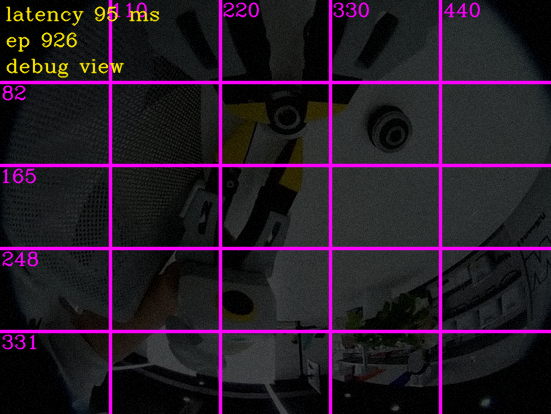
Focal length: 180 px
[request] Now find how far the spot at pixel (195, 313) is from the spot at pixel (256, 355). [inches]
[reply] About 222.8 in.
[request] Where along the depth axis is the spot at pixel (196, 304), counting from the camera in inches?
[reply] About 3.8 in.
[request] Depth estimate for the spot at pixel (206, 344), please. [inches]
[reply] About 3.5 in.
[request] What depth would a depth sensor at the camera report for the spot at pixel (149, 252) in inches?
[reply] About 6.3 in.
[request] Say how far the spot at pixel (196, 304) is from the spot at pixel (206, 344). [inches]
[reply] About 1.2 in.
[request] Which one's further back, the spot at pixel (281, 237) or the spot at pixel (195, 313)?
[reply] The spot at pixel (281, 237).
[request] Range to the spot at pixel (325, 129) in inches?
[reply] About 5.9 in.
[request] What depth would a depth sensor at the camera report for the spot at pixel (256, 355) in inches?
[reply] About 150.4 in.
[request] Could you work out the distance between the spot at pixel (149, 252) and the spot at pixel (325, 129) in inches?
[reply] About 8.7 in.
